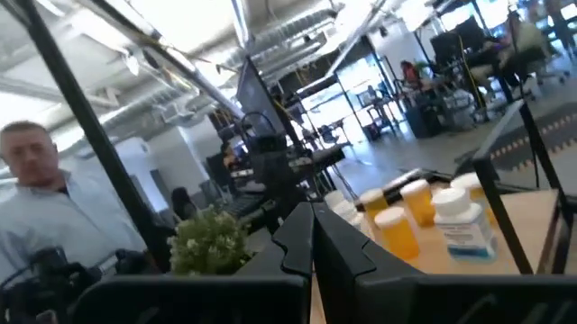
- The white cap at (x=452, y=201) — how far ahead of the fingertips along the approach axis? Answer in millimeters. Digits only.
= 204
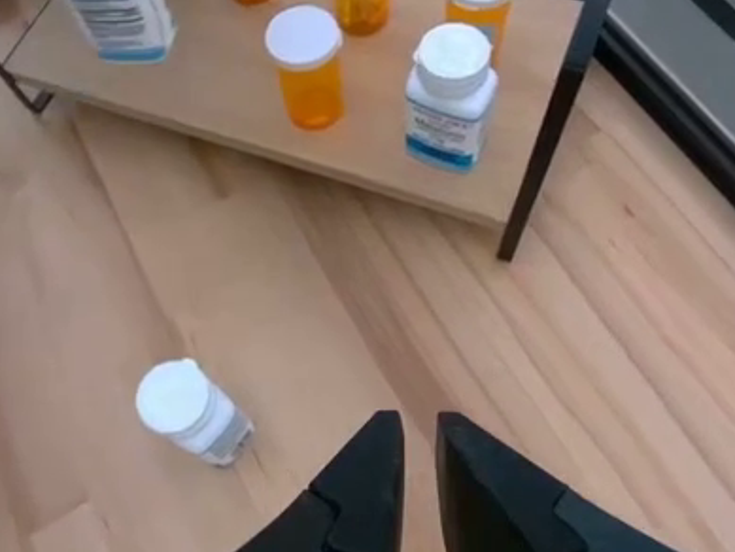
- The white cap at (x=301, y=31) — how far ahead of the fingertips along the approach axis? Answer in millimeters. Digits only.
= 310
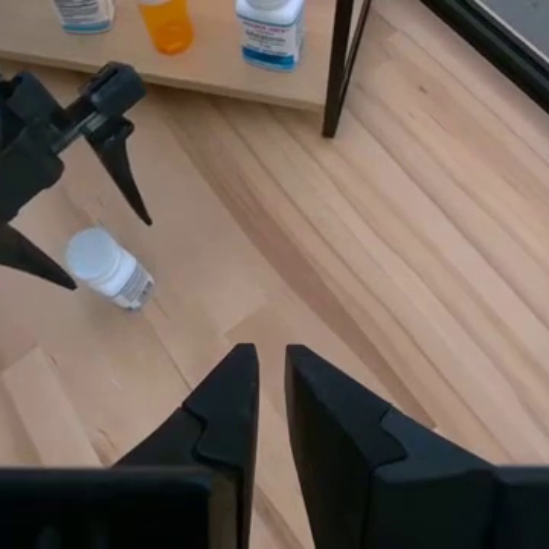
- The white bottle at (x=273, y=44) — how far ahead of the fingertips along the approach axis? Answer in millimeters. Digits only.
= 341
